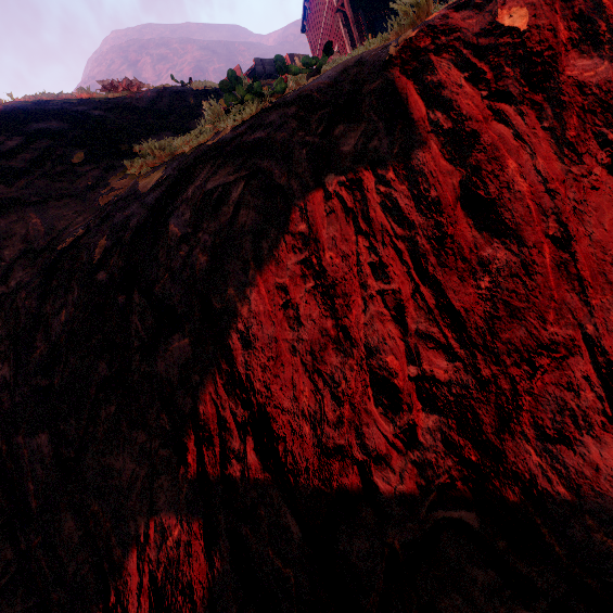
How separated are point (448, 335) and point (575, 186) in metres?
1.04

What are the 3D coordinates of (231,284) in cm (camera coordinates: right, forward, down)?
(-57, 269, -17)

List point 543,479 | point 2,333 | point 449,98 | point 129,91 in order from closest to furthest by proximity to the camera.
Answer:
1. point 543,479
2. point 449,98
3. point 2,333
4. point 129,91

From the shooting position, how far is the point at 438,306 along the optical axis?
6.54ft

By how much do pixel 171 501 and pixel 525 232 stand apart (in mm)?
3011

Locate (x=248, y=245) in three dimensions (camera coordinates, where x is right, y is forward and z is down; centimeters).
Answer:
(-44, 270, -47)

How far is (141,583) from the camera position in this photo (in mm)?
2617

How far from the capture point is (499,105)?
6.73 feet

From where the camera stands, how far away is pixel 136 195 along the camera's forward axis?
178 inches

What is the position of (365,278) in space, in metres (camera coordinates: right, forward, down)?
(0.38, 2.22, -0.18)

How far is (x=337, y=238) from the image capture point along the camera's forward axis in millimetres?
2353

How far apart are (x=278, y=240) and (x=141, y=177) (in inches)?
147

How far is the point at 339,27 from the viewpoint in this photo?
634 inches

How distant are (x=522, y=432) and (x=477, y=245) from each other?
1019 mm

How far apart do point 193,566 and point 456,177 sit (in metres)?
3.17

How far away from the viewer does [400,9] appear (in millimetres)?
3678

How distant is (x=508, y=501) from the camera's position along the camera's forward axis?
167cm

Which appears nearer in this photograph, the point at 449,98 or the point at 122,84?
the point at 449,98

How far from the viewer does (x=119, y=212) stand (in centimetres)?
441

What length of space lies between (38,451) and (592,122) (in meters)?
4.88

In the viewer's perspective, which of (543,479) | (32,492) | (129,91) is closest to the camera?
(543,479)

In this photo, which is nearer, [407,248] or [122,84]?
[407,248]

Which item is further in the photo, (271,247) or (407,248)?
(271,247)
